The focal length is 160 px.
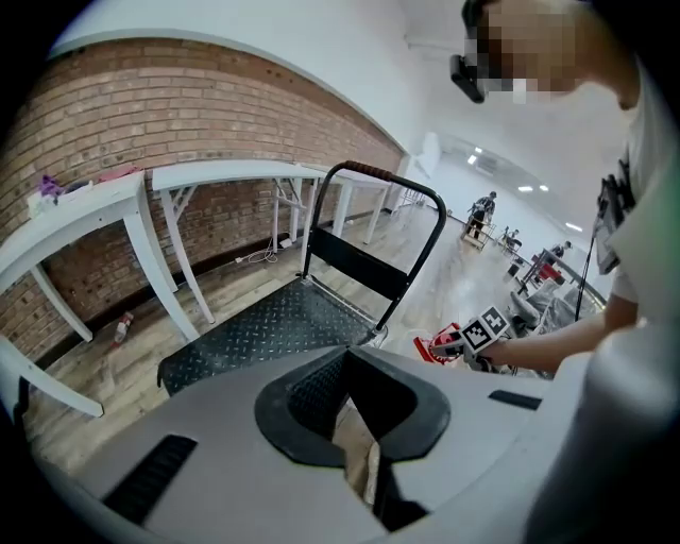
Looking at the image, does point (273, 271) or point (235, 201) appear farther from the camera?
point (273, 271)

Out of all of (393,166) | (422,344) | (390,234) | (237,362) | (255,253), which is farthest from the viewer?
(393,166)

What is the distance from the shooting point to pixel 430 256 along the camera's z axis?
217.7cm

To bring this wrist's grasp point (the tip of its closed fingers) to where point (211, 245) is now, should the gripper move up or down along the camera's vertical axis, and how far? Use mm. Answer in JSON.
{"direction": "up", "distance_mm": 237}

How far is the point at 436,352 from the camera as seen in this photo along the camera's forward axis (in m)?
0.373

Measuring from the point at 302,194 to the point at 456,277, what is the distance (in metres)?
2.096

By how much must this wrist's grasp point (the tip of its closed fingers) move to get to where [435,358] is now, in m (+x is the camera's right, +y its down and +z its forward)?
(0.250, 0.189, 0.269)

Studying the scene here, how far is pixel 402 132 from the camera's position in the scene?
2.028 m

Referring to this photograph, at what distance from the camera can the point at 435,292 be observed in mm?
1476

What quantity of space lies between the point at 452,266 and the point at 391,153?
221.4 cm

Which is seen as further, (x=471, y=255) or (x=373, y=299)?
(x=471, y=255)

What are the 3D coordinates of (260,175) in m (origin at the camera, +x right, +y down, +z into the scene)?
(-0.298, -0.351, 0.501)

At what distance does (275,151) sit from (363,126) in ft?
4.130

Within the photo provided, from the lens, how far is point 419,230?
3186 millimetres

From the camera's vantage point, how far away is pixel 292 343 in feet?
2.058

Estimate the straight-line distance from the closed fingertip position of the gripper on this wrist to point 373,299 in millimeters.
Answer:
1138

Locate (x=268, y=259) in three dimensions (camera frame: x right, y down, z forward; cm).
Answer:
(-62.6, -10.0, 128.7)

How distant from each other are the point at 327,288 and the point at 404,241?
1.869 meters

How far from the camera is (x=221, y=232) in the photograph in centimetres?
97.6

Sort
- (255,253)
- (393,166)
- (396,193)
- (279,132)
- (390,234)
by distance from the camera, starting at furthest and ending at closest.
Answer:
(396,193) → (393,166) → (390,234) → (255,253) → (279,132)

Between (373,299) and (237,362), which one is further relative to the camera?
(373,299)

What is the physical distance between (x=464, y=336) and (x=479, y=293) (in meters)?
2.057

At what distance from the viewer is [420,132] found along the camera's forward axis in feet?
8.275

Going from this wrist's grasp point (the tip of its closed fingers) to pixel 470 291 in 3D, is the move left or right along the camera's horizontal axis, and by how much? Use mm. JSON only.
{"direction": "right", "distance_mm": 1561}

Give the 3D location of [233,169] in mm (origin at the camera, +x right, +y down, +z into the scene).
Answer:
(-424, -398, 491)

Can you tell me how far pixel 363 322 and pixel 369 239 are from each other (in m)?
1.321

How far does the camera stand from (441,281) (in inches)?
66.37
